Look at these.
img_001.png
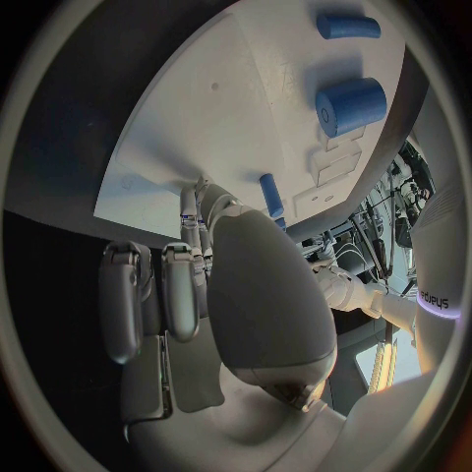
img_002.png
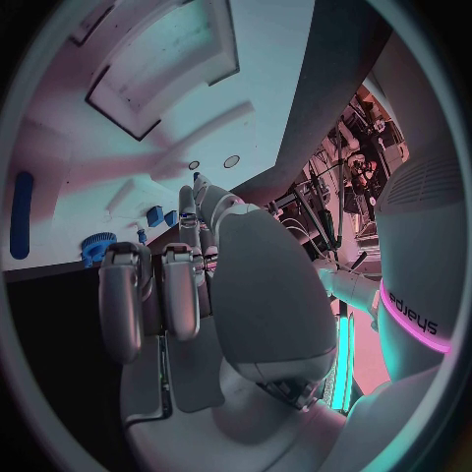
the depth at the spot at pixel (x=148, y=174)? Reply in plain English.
The depth is 11.0 centimetres.

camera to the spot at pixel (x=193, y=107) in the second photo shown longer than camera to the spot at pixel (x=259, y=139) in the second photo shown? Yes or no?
no

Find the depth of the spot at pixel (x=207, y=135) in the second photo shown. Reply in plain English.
Maybe 10.4 centimetres.

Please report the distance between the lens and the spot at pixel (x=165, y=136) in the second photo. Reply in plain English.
8.6 centimetres.

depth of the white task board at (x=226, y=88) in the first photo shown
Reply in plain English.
That's 6.6 centimetres.

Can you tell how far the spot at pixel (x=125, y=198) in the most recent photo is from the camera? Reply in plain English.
Looks like 11.6 centimetres.

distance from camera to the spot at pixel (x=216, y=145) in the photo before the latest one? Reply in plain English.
10.1 centimetres from the camera.

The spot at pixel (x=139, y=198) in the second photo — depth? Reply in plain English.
The camera is 13.2 centimetres from the spot at pixel (x=139, y=198) in the second photo.

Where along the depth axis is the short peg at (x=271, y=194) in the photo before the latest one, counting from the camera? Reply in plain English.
Roughly 12.9 centimetres.

